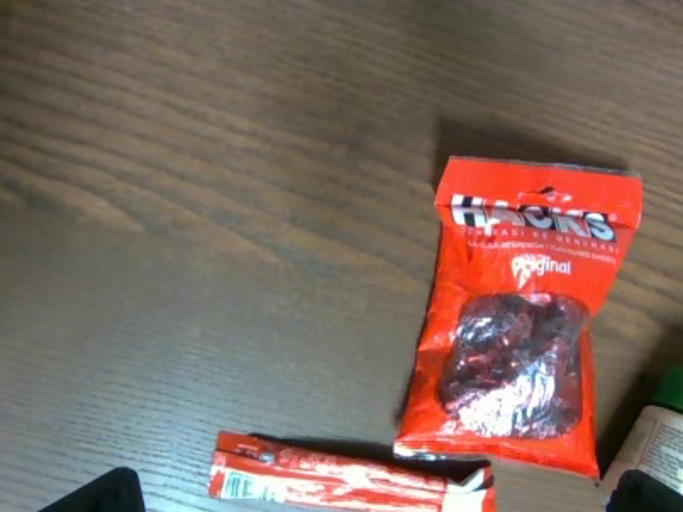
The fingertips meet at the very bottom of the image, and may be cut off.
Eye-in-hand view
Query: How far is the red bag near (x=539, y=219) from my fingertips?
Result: ~21.5 cm.
